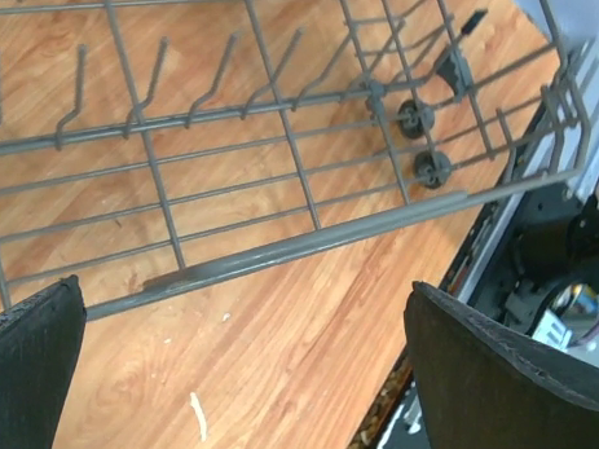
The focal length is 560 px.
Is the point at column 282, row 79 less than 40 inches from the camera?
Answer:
yes
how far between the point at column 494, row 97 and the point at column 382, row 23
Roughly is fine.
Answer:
6 inches
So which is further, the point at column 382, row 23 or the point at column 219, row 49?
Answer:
the point at column 382, row 23
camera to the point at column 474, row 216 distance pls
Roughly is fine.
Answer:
21 inches
